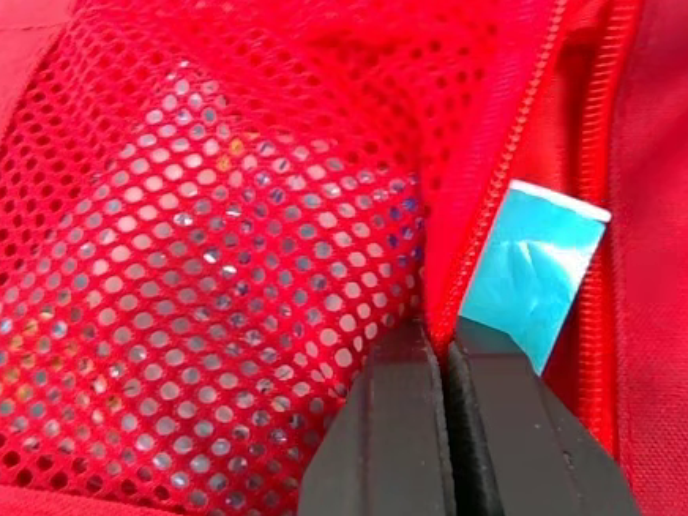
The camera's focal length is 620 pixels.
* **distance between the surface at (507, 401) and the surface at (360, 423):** 16 millimeters
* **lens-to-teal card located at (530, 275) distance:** 93 millimeters
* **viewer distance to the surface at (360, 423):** 67 millimeters
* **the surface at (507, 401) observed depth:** 67 millimeters
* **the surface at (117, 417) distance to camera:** 93 millimeters
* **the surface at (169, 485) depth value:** 89 millimeters
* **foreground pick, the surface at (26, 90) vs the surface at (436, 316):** The surface at (436, 316)
